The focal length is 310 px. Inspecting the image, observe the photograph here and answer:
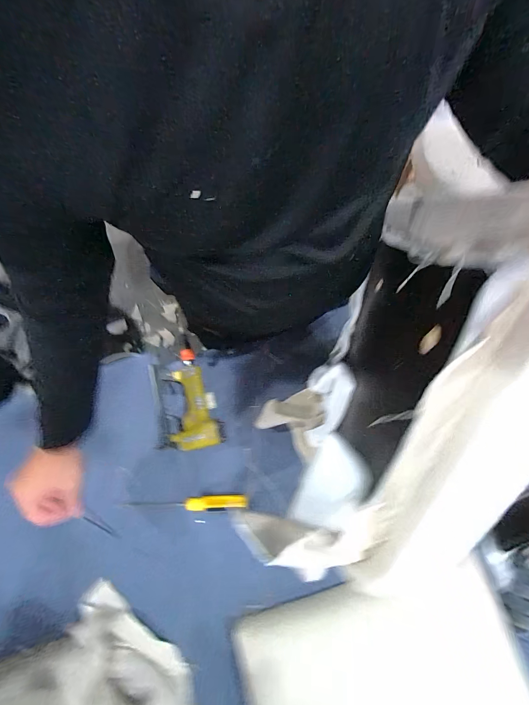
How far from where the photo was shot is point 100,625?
0.54 metres

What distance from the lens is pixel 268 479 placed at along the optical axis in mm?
631

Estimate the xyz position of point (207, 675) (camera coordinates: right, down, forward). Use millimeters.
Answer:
(-104, 594, 543)

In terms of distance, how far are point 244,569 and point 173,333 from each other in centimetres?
112.6

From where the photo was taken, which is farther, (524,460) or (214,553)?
(214,553)

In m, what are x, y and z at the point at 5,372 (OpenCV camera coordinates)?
(-0.931, 0.077, 1.104)

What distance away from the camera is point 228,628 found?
55.4cm

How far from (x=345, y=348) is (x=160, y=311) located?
1159mm

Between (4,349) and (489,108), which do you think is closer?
(489,108)

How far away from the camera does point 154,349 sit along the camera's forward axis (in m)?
1.47

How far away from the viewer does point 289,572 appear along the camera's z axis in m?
0.57

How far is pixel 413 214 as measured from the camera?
386 millimetres

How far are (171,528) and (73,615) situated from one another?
23.3cm

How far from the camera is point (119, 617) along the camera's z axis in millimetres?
553

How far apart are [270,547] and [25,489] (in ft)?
1.22

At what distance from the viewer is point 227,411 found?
66.5 cm

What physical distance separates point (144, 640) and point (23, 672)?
187mm

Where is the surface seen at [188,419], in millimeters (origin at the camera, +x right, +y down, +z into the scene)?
(-156, 141, 626)

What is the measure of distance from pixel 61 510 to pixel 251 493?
0.33 meters

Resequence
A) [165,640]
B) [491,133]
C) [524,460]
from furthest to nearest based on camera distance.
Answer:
[165,640]
[491,133]
[524,460]

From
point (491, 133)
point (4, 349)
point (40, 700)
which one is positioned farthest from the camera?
point (4, 349)

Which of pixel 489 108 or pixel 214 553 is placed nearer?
pixel 489 108

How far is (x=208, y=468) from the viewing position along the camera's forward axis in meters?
0.63
